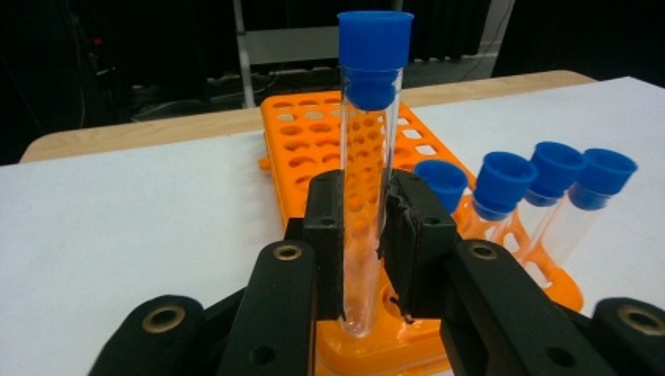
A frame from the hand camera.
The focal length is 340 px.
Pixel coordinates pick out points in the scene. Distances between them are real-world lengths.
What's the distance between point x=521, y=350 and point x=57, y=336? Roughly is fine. 0.22 m
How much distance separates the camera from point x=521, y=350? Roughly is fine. 0.05 m
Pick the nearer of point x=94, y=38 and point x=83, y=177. Point x=83, y=177
